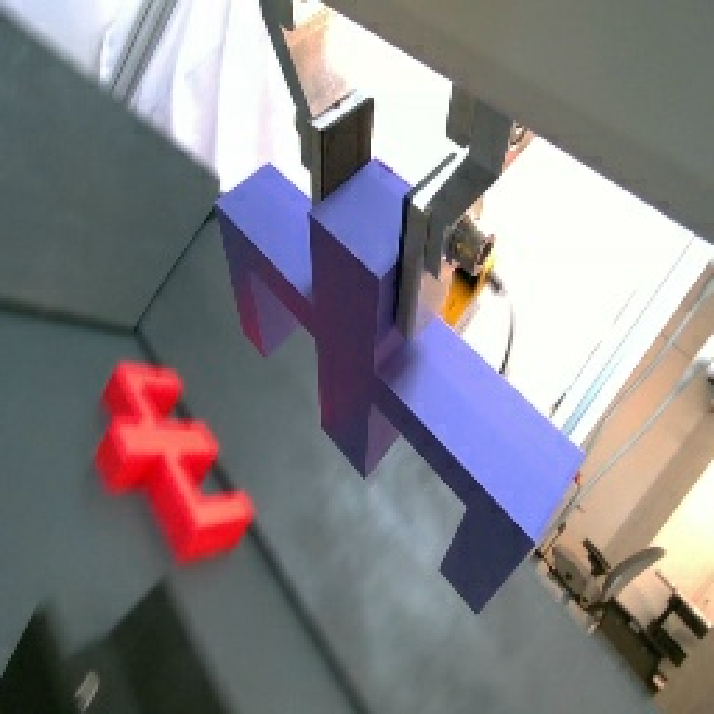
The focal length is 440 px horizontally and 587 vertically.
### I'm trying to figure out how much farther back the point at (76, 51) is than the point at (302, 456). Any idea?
386 millimeters

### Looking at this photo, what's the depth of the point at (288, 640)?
374 millimeters

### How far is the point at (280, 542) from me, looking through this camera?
427 millimeters

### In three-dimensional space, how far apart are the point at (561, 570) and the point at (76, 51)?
4269 millimeters

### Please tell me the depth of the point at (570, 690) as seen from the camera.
391 millimeters

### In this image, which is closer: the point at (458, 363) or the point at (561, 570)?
the point at (458, 363)

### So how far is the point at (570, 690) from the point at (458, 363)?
368 millimeters

